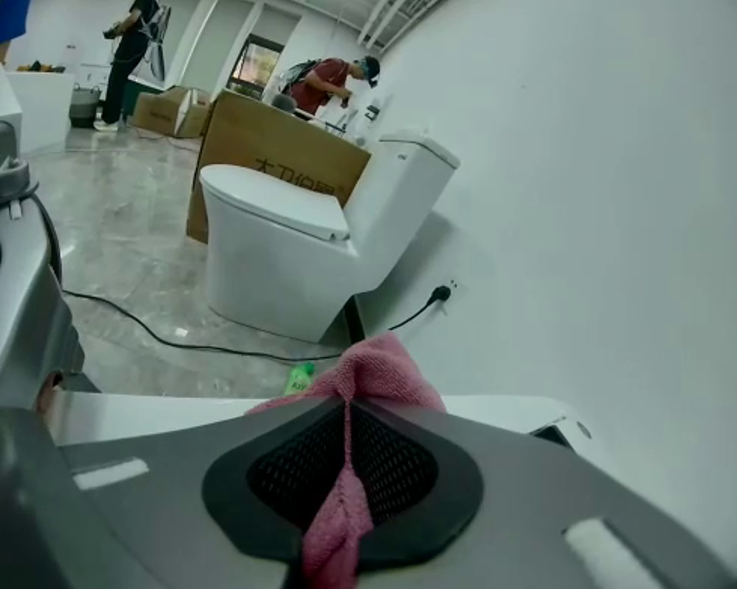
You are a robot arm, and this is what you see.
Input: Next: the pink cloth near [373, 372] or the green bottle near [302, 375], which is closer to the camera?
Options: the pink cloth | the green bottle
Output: the pink cloth
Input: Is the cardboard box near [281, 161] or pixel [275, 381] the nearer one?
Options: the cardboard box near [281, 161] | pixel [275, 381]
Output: pixel [275, 381]
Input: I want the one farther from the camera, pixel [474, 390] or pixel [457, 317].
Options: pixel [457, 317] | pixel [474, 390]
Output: pixel [457, 317]
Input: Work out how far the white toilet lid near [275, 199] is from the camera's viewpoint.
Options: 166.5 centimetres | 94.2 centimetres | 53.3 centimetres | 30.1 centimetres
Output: 53.3 centimetres
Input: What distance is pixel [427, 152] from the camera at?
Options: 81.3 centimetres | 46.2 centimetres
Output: 46.2 centimetres
